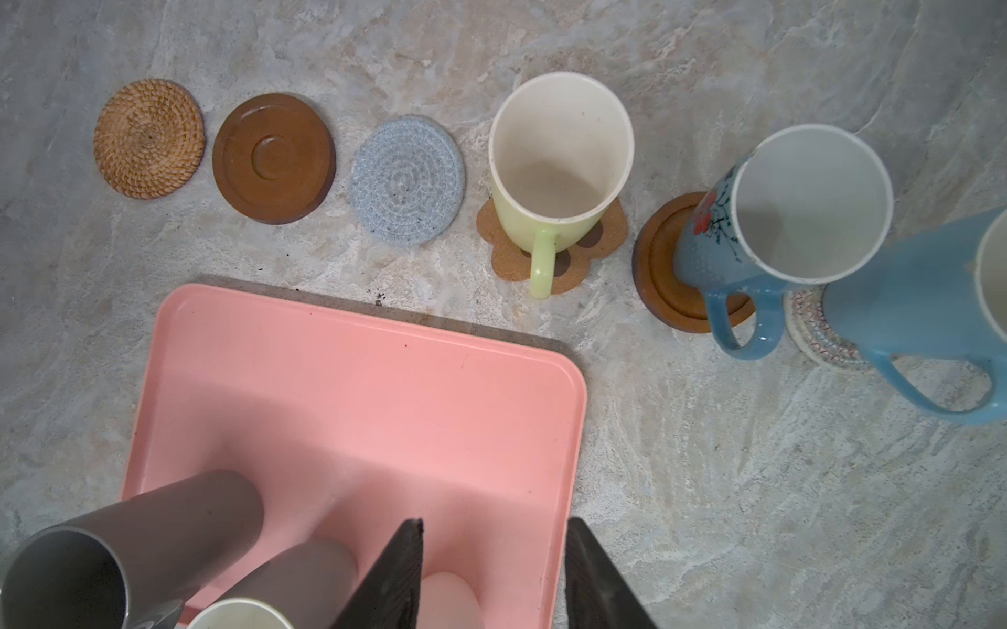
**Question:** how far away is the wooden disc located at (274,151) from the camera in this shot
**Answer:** 32.2 centimeters

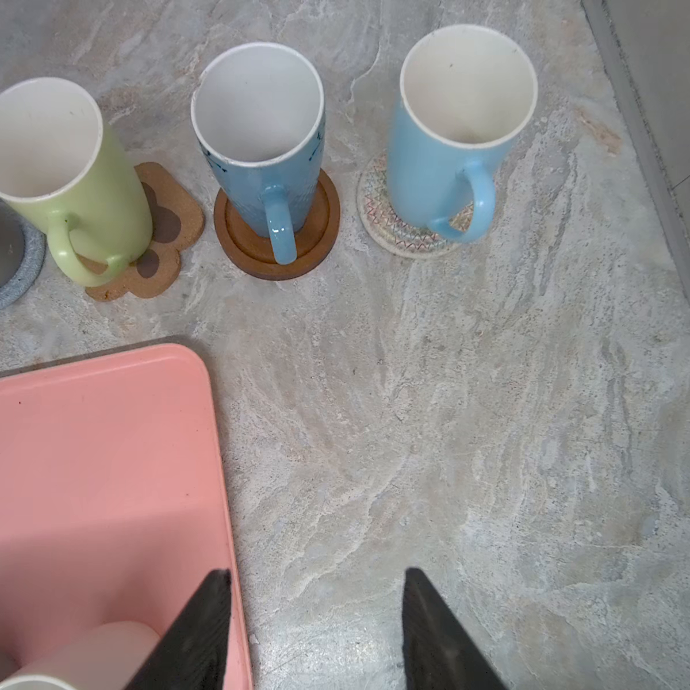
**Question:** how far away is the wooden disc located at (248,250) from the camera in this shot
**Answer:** 33.1 centimeters

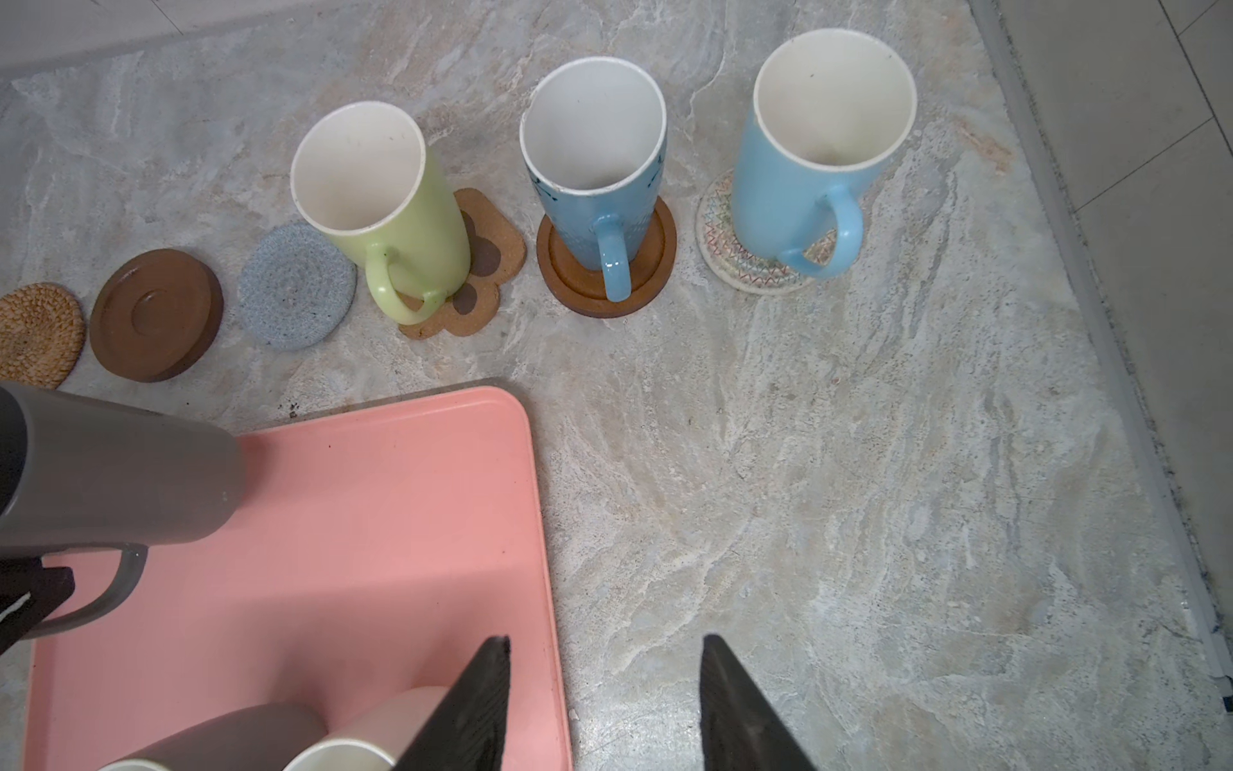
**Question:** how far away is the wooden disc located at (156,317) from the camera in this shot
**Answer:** 36.6 centimeters

